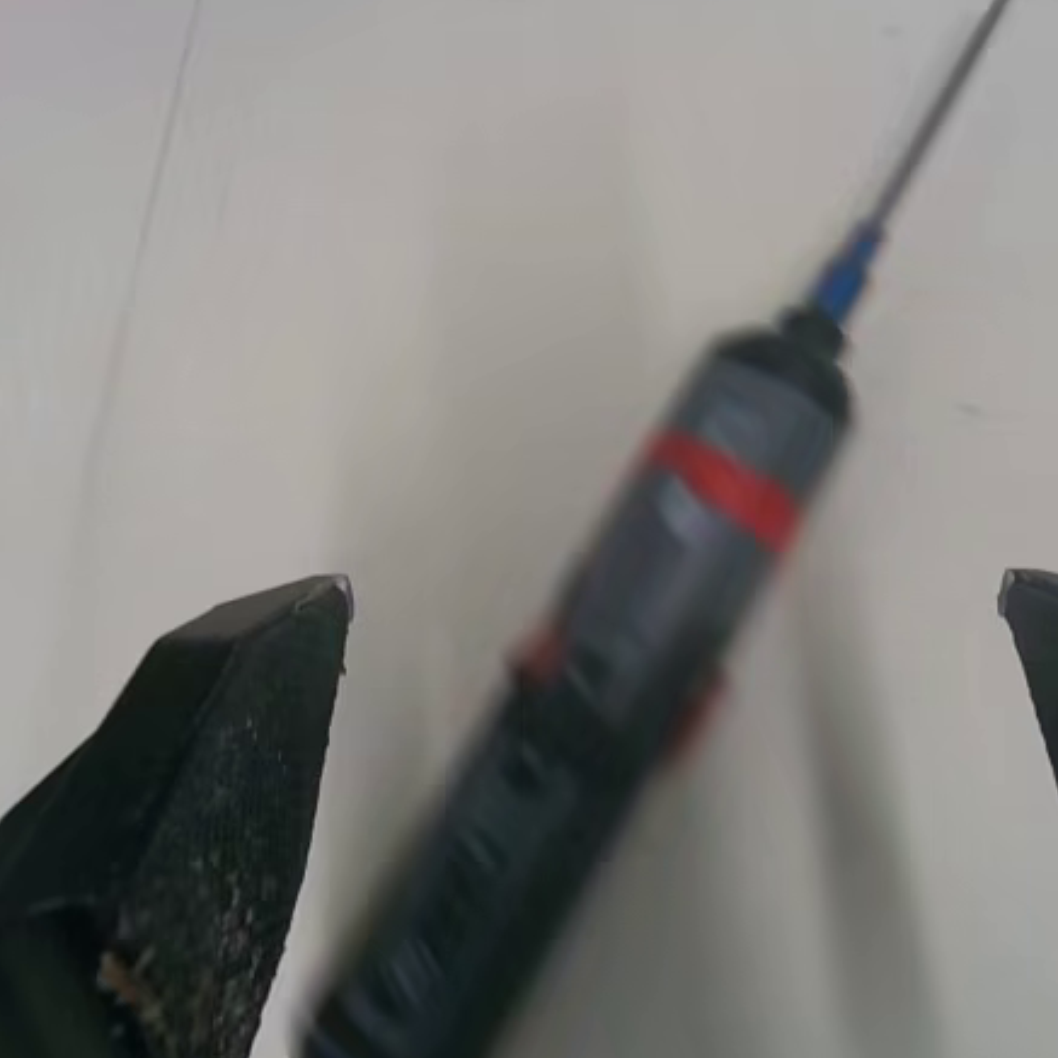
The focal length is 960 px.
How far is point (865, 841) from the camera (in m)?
0.167
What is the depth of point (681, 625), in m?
0.160
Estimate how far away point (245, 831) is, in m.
0.073
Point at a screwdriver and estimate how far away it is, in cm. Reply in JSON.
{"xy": [618, 671], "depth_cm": 15.8}
